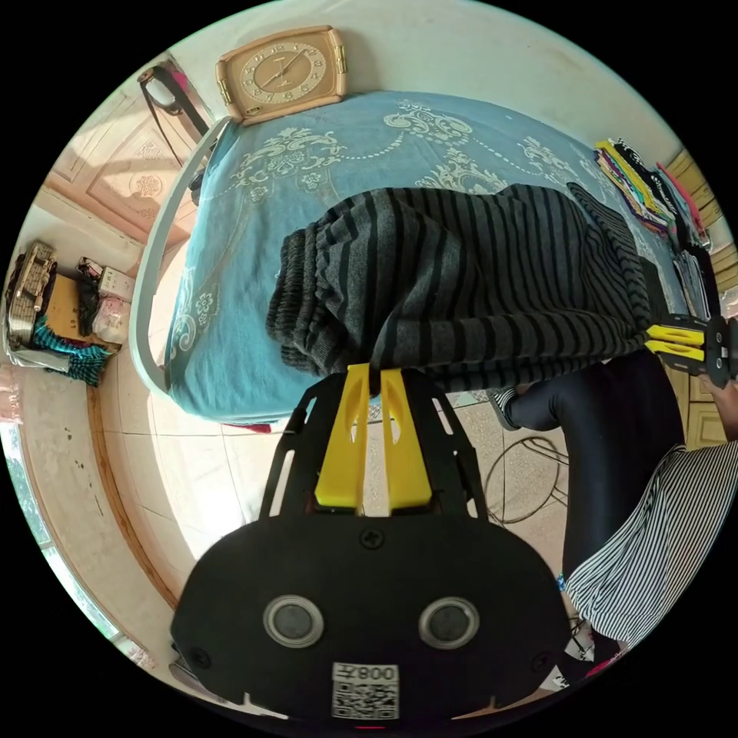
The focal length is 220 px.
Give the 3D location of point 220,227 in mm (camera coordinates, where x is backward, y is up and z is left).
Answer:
(-479, 466, 480)

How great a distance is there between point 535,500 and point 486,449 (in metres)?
0.80

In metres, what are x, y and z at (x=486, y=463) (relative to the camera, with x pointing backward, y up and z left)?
(-1.443, -0.667, -0.864)

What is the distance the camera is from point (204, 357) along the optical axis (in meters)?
0.46

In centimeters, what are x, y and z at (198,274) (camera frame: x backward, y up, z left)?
(-47.2, 30.0, 51.5)

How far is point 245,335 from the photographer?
45.2 cm

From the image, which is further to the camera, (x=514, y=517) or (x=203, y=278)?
(x=514, y=517)

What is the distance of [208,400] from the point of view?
0.46m

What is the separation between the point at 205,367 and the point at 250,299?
0.683 ft

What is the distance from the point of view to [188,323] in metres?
0.46

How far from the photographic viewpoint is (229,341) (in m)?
0.46

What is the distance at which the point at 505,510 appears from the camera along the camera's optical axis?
1411 millimetres

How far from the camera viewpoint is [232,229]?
0.48m

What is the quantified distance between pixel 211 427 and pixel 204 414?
1.24 m

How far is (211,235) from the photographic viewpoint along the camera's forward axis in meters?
0.48

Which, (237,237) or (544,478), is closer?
(237,237)

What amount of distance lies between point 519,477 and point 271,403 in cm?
188.2

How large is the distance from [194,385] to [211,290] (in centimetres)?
26.0

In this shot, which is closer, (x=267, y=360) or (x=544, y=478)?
(x=267, y=360)

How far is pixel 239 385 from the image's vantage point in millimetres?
455

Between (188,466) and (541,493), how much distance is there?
311.0cm
